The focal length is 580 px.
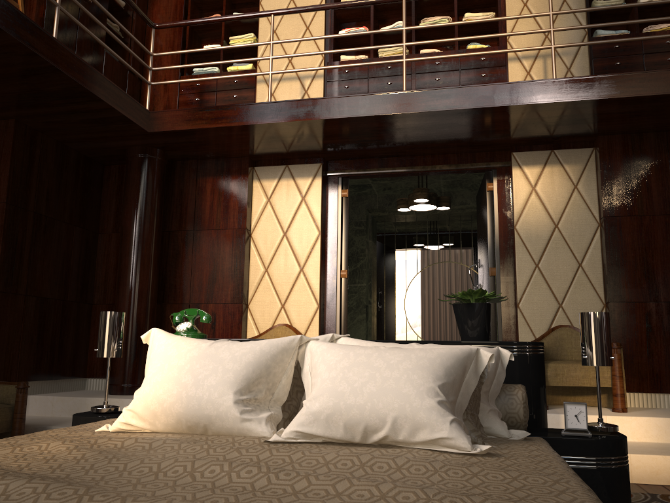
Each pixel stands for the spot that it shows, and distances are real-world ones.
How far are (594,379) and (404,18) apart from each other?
8.94 feet

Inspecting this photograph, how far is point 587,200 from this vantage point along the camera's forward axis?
4274 mm

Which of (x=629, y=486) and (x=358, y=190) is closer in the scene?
(x=629, y=486)

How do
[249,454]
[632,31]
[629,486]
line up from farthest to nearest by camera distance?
[632,31]
[629,486]
[249,454]

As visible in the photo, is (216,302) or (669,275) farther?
(216,302)

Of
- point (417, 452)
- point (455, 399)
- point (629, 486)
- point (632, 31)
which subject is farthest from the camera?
point (632, 31)

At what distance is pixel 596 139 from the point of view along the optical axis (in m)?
4.29

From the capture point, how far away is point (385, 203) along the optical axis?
6.25 metres

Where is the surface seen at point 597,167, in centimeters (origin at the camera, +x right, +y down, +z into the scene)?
(194, -62, 428)

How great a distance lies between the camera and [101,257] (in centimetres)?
496

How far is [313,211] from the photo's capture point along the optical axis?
4.72 m

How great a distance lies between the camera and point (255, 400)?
157 cm

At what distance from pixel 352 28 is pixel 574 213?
247 centimetres

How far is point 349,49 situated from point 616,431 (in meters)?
3.12

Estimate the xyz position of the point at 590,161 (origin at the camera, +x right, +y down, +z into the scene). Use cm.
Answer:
(190, -67, 431)

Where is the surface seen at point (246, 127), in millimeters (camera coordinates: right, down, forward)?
(-636, -895, 4191)

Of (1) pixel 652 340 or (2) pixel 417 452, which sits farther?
(1) pixel 652 340

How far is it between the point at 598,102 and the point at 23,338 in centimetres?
421

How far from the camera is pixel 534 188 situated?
4.38m

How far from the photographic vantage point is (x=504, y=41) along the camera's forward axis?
15.5ft

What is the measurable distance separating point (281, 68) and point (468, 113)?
73.4 inches

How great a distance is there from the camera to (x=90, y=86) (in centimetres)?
365

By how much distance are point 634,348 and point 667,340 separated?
0.72 feet
